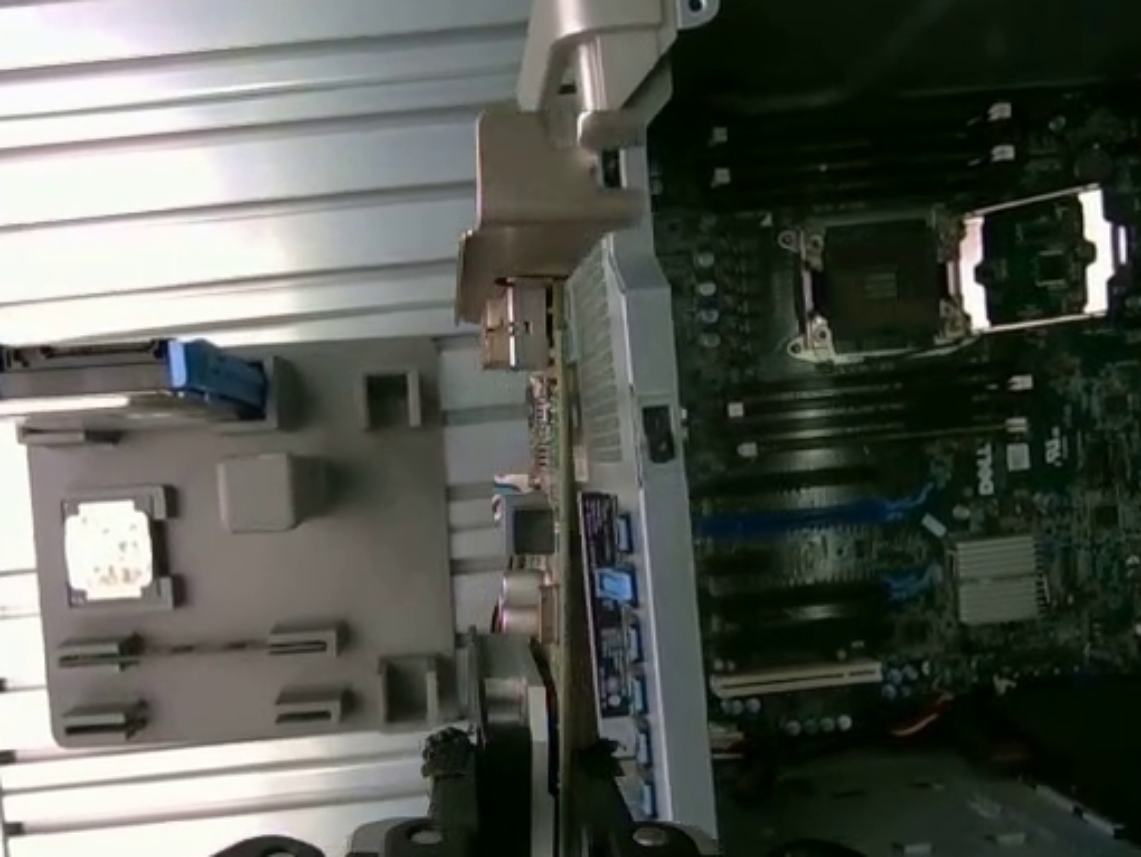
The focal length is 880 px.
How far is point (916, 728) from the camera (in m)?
0.43
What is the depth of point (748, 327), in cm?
44.9
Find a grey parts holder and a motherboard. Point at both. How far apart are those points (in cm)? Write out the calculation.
Grey parts holder: at (242, 576), depth: about 46.8 cm
Motherboard: at (913, 321), depth: about 45.0 cm
Gap across the image: about 37.3 cm
Depth gap = 46.8 - 45.0 = 1.8 cm
Distance = sqrt(gap across the image^2 + depth gap^2) = sqrt(37.3^2 + 1.8^2) = 37.3 cm
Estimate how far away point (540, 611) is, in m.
0.16
